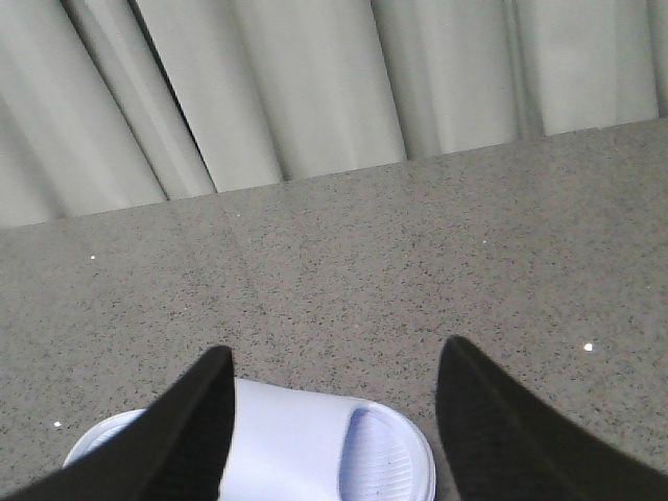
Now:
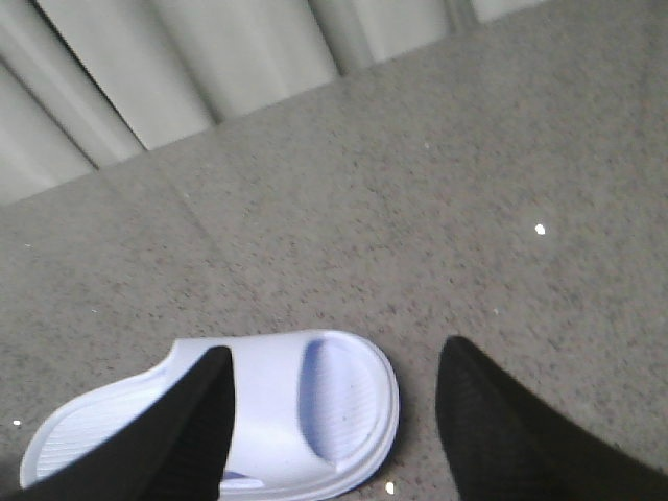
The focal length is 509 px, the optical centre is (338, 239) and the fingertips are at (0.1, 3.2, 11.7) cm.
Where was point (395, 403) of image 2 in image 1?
[431, 489]
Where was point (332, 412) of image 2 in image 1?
[367, 485]
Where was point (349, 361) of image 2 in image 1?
[389, 437]
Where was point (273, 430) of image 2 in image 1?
[313, 488]
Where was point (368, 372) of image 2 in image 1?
[408, 452]
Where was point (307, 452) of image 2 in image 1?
out of view
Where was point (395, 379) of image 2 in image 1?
[433, 465]
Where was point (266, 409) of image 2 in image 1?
[307, 465]
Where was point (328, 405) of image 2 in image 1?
[363, 477]
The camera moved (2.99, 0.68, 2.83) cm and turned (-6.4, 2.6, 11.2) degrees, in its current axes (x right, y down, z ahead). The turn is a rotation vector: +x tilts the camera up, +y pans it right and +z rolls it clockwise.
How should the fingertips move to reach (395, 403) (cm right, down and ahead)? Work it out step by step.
Same point in image 1: (431, 489)
Lens distortion: small
Without the rotation = (431, 489) rotated by (6.4, -2.6, -11.2) degrees = (443, 401)
Disparity in x = 443 - 395 = 48 px
Pixels from centre = 443 - 338 = 105 px
Depth = (focal length * move right - pixels from centre * move ahead) / disparity = (509 * 2.99 - 105 * 2.83) / 48 = (1521.91 - 297.15) / 48 = 1224.76 / 48 = 25.5 cm
Right of the camera = (x - centre x) * depth / focal length = (395 - 338) * 25.5 / 509 = 2.9 cm
Down from the camera = (y - centre y) * depth / focal length = (403 - 239) * 25.5 / 509 = 8.2 cm
From the fingertips = (right, down, depth) - fingertips = (2.9, 8.2, 25.5) - (0.1, 3.2, 11.7) = (2.8, 5.0, 13.8) cm
Is that point where the fingertips would close? no
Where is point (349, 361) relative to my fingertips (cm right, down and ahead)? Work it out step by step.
Same point in image 1: (389, 437)
Lens distortion: small
Without the rotation = (389, 437) rotated by (6.4, -2.6, -11.2) degrees = (395, 363)
Disparity in x = 395 - 349 = 46 px
Pixels from centre = 395 - 338 = 57 px
Depth = (focal length * move right - pixels from centre * move ahead) / disparity = (509 * 2.99 - 57 * 2.83) / 46 = (1521.91 - 161.31) / 46 = 1360.6 / 46 = 29.6 cm
Right of the camera = (x - centre x) * depth / focal length = (349 - 338) * 29.6 / 509 = 0.6 cm
Down from the camera = (y - centre y) * depth / focal length = (361 - 239) * 29.6 / 509 = 7.1 cm
From the fingertips = (right, down, depth) - fingertips = (0.6, 7.1, 29.6) - (0.1, 3.2, 11.7) = (0.5, 3.9, 17.9) cm
Is that point where the fingertips would close? no
